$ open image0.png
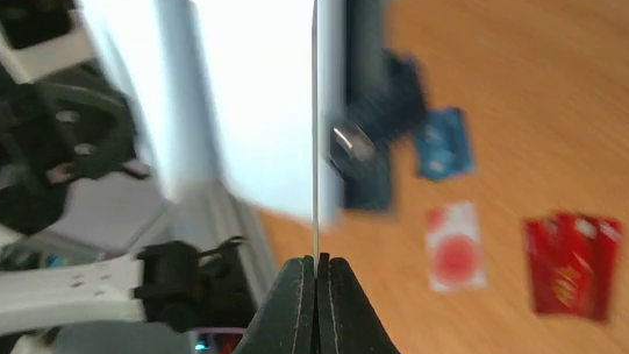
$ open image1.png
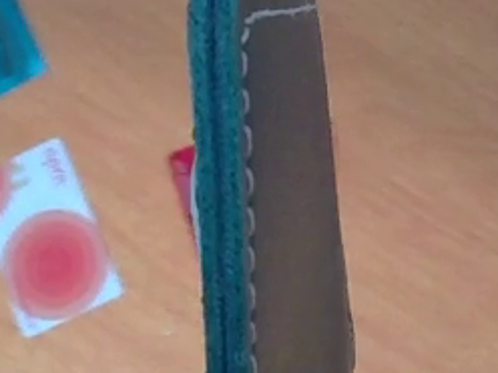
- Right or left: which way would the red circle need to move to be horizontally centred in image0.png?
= left
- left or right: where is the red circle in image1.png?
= left
